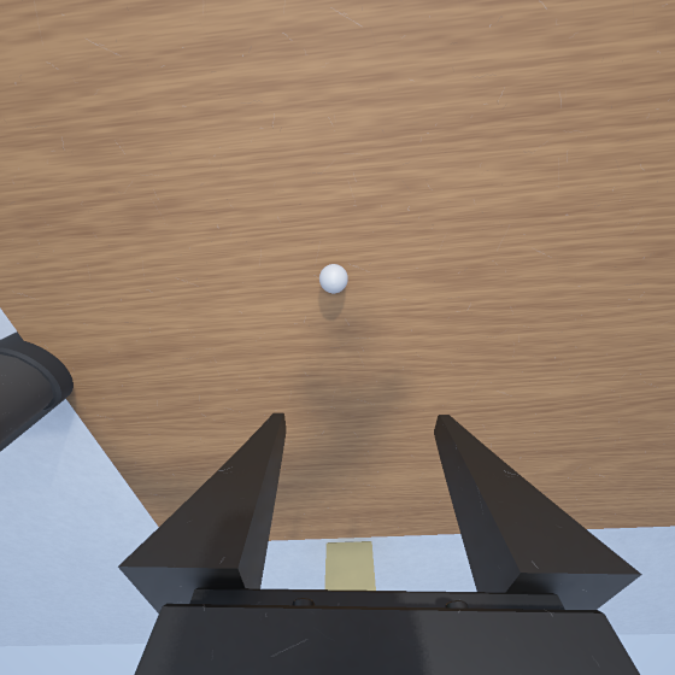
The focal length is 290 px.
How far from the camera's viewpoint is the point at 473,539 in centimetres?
8.8

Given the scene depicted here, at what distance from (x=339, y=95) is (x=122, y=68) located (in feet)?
0.506

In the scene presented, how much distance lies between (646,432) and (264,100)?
1.876 ft

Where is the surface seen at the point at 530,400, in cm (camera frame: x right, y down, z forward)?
(23.7, 7.8, 35.0)

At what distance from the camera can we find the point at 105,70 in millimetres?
203

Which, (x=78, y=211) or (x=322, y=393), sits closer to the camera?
(x=78, y=211)

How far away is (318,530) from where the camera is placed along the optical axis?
500mm

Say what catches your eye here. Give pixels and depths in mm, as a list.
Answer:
- ball [333, 279]: 250 mm

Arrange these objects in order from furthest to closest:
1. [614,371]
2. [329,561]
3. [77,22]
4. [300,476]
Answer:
1. [329,561]
2. [300,476]
3. [614,371]
4. [77,22]

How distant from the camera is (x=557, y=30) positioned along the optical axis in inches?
7.53

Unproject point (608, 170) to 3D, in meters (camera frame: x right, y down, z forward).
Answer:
(0.218, -0.135, 0.230)

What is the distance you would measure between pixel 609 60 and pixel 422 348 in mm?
254

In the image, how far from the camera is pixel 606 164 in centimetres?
22.8

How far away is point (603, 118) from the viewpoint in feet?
0.702

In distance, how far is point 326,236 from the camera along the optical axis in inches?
10.13

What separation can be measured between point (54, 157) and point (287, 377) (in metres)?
0.276

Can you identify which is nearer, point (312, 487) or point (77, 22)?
point (77, 22)

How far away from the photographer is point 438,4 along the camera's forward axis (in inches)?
7.31
